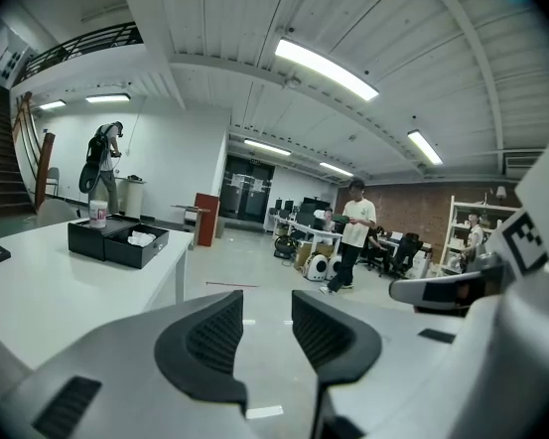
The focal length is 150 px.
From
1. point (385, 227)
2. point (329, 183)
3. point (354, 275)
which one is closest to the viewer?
point (354, 275)

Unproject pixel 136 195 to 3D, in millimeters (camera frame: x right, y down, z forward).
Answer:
(-2436, -428, 2061)

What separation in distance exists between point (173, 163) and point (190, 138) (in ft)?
2.000

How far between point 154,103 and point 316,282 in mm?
4728

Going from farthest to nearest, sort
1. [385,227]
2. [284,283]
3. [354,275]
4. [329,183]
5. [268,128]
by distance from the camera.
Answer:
[329,183], [385,227], [268,128], [354,275], [284,283]

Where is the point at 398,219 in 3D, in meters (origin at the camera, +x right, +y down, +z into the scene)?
(3.650, 0.023, 3.719)

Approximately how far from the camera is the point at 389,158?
3252mm

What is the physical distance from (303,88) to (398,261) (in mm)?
3606

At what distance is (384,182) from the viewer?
4227 millimetres

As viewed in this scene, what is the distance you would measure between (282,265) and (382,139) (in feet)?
10.192

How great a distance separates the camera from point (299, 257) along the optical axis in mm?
2565

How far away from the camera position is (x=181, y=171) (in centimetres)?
259.1

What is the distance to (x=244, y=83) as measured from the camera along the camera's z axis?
1.952 meters

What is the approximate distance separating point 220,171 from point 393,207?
5112mm

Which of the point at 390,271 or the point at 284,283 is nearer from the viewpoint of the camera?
the point at 284,283

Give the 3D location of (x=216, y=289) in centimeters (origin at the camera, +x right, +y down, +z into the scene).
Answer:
(-63.7, 78.4, 152.1)

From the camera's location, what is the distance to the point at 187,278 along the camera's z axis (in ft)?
5.087

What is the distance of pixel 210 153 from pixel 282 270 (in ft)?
8.627

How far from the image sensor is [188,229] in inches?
94.19

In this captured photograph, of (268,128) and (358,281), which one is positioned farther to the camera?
(268,128)

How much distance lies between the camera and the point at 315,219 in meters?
2.652

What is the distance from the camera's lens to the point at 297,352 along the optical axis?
0.917 metres

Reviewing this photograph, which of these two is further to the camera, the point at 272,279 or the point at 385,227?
the point at 385,227
